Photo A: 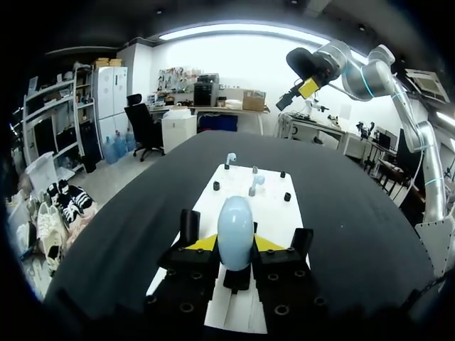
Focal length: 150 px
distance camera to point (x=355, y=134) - 7 feet
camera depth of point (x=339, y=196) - 1 foot
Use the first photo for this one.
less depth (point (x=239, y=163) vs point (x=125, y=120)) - point (x=239, y=163)
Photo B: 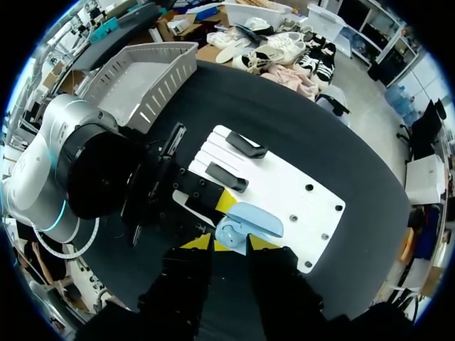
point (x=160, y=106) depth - 1 foot
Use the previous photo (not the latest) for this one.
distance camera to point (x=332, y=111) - 8 feet
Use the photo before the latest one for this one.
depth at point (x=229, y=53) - 7 feet
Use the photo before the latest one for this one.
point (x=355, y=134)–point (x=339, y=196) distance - 9 feet
